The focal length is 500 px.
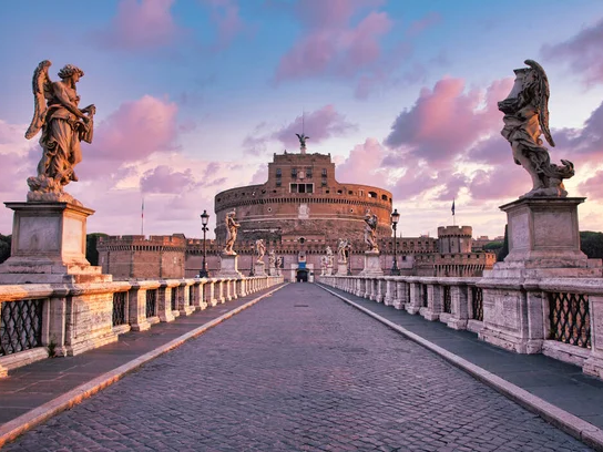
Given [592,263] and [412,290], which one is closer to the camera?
[592,263]

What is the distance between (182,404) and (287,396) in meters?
1.04

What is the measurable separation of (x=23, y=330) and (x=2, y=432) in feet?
10.2

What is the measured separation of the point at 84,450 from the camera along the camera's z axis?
11.7ft

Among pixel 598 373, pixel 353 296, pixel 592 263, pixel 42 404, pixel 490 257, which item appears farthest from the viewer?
pixel 490 257

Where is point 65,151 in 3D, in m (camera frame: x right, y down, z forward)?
(-3.65, -1.16, 7.78)

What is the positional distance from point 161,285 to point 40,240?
4.12 m

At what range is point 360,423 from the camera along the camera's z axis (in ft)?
13.7

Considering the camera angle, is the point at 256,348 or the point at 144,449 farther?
the point at 256,348

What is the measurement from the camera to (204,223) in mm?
31973

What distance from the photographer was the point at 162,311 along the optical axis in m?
11.7

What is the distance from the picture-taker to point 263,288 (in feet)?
135

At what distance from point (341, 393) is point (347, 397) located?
14 centimetres

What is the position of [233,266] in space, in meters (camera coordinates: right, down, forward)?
(-3.57, 2.12, 26.30)

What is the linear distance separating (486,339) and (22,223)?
7.32 metres

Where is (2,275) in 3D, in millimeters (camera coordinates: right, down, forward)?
(-4208, 697, 7071)

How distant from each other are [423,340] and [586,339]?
2.88 m

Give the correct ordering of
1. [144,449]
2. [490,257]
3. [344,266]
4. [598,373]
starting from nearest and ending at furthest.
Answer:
1. [144,449]
2. [598,373]
3. [344,266]
4. [490,257]

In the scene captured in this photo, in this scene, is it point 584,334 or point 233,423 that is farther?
point 584,334

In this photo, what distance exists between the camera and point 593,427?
375 centimetres

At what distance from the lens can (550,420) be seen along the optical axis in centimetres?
411

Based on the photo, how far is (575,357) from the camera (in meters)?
5.96

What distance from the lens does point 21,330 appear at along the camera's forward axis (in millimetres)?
6429
